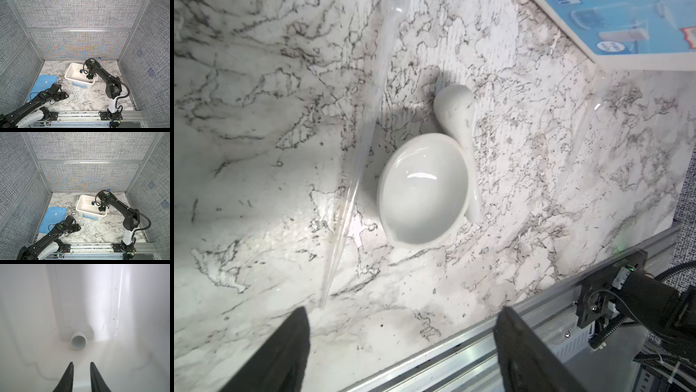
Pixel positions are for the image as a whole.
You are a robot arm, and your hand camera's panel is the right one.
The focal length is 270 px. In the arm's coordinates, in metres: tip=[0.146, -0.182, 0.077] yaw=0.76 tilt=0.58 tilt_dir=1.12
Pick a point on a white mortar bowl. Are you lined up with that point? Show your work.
White mortar bowl: at (422, 191)
Where the gripper would land: (332, 235)
Offset right in the image ≈ 0.055 m
Offset up in the image ≈ 0.019 m
Image right, in the arm's axes = (cos(yaw), sin(yaw)) = (cos(0.76), sin(0.76)) = (0.725, 0.689)
Image up, in the arm's axes = (-sin(yaw), cos(yaw)) = (-0.689, 0.725)
Move = offset right · image right + offset up · image up = 0.055 · (0.725, 0.689) + 0.019 · (-0.689, 0.725) = (0.027, 0.052) m
Target = tip + move = (0.146, -0.182) + (0.027, 0.052) = (0.173, -0.130) m
Length of the move = √(0.027² + 0.052²) = 0.059 m
Lined up (within 0.02 m)? 0.059 ≥ 0.02, so no
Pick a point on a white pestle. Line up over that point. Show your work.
White pestle: at (456, 113)
Where the gripper would land: (332, 235)
Offset right in the image ≈ 0.071 m
Offset up in the image ≈ 0.064 m
Image right, in the arm's axes = (cos(yaw), sin(yaw)) = (cos(0.76), sin(0.76)) = (0.725, 0.689)
Image up, in the arm's axes = (-sin(yaw), cos(yaw)) = (-0.689, 0.725)
Move = offset right · image right + offset up · image up = 0.071 · (0.725, 0.689) + 0.064 · (-0.689, 0.725) = (0.007, 0.095) m
Target = tip + move = (0.146, -0.182) + (0.007, 0.095) = (0.153, -0.087) m
Length of the move = √(0.007² + 0.095²) = 0.095 m
Lined up before the move (within 0.02 m)? 0.095 ≥ 0.02, so no
